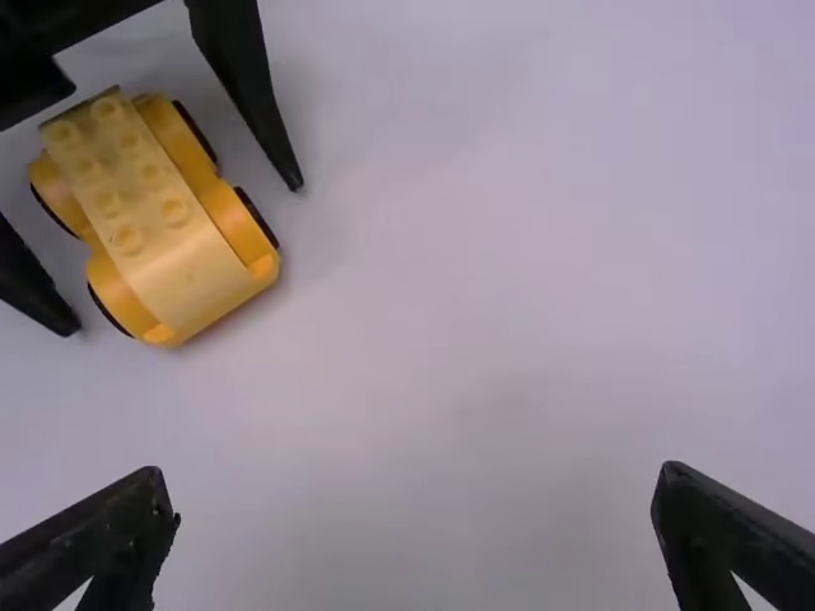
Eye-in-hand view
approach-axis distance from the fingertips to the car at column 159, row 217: 8.3 centimeters
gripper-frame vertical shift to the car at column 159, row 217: 3.1 centimeters up
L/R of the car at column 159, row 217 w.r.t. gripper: left
